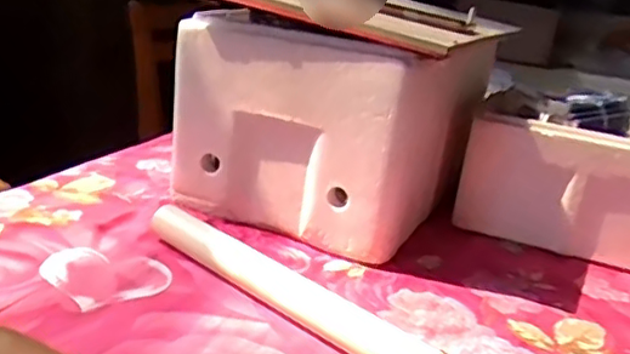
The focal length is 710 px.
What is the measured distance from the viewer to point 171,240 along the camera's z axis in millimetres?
730

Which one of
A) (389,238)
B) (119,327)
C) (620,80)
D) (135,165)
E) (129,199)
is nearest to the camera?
(119,327)

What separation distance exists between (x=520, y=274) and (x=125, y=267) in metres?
0.431

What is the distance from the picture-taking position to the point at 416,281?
75.2 cm

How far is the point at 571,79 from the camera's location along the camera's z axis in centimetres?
262.1

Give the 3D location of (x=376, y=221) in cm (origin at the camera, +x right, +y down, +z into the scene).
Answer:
(6.6, 4.7, 75.8)

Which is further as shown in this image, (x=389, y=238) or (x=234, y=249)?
(x=389, y=238)

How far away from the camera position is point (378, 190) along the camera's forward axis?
746mm

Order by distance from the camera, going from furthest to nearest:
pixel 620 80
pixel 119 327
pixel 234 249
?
pixel 620 80
pixel 234 249
pixel 119 327

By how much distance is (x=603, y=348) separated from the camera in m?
0.670

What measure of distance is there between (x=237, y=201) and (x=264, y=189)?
0.129 feet

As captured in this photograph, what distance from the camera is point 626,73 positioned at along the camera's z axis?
2705 millimetres

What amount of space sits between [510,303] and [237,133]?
1.136 ft

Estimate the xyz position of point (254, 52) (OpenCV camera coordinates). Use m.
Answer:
(-0.065, -0.132, 0.759)

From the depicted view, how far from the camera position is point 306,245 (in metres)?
0.787

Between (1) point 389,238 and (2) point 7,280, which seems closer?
(2) point 7,280

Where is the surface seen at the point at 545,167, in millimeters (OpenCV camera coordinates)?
(282, -11, 882)

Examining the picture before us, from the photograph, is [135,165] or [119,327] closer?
[119,327]

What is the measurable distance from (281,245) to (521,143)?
1.063ft

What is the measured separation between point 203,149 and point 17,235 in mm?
226

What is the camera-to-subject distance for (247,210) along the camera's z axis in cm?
82.4

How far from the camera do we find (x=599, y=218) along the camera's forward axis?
858 mm

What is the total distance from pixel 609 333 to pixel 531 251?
0.578ft
